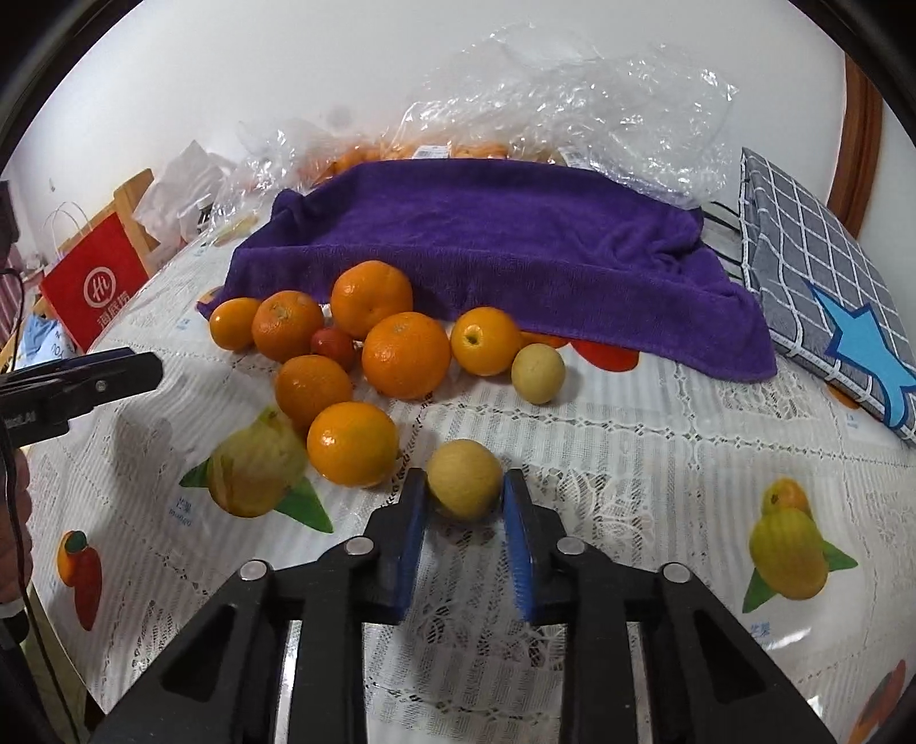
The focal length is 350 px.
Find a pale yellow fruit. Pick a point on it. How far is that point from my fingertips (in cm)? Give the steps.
Where the fingertips would meet: at (468, 487), depth ≈ 12.9 cm
Pale yellow fruit: at (538, 366), depth ≈ 14.5 cm
Ahead = object depth − fingertip depth = 14.5 − 12.9 = 1.6 cm
Right of the fingertips ≈ 2.9 cm
Down from the fingertips ≈ -4.6 cm
Straight-line distance = √(ahead² + right² + down²) = √(1.6² + 2.9² + (-4.6)²) = 5.7 cm
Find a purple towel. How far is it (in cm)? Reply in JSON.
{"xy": [487, 241], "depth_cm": 24.3}
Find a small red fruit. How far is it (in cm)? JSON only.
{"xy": [331, 343], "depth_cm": 16.0}
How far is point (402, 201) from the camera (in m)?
0.311
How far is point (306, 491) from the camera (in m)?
0.131
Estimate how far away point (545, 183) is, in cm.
29.5
